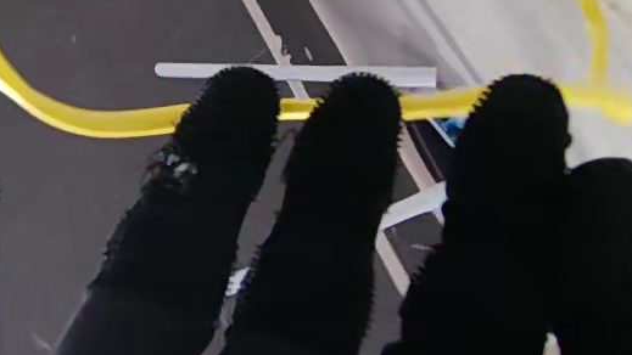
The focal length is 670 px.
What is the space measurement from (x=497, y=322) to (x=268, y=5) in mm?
615

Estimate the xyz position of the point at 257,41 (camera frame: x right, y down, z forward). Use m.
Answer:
(-0.061, -0.142, 0.684)

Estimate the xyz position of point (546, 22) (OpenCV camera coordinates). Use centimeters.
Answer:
(9.2, -6.5, 28.9)

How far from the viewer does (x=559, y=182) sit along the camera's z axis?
0.406ft

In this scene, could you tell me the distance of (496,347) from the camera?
0.363 feet

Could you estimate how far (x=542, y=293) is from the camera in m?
0.117

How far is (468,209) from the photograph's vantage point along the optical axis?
0.396 ft

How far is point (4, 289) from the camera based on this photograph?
64.0 cm

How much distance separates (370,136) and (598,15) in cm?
16.2

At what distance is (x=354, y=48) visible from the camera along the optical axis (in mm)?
581

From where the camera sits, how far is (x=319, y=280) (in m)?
0.121

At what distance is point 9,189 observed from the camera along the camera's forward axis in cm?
66.7

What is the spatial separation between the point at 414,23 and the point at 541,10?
14.4 cm

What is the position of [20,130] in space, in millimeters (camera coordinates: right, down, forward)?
(-323, -50, 684)

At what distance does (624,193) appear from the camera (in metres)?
0.119
